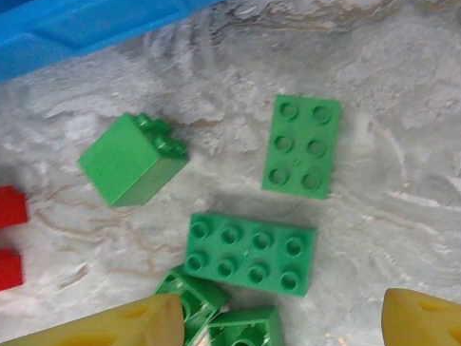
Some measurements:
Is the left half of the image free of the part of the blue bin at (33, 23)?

no

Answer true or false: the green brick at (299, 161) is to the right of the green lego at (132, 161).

true

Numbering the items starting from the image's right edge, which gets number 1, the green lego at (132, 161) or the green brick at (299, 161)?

the green brick

